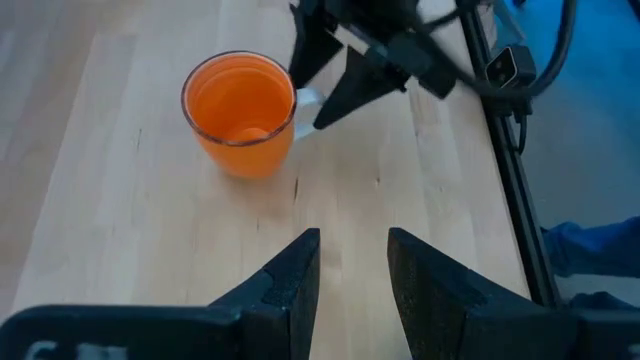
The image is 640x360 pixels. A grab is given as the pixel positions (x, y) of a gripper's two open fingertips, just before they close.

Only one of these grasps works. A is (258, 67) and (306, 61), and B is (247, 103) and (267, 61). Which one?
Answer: B

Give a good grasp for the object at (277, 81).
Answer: [[200, 161], [303, 130]]

